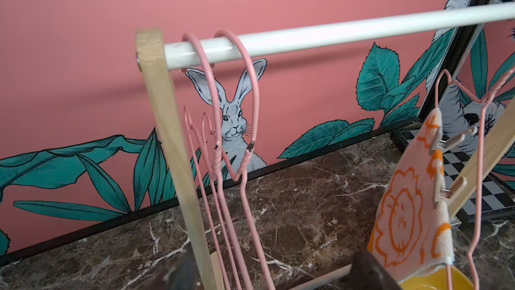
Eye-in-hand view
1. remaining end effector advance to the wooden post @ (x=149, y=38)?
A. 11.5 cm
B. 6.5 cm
B
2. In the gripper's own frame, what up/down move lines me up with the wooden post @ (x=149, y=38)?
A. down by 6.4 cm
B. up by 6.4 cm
B
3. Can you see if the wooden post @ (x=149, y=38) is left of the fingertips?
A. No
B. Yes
B
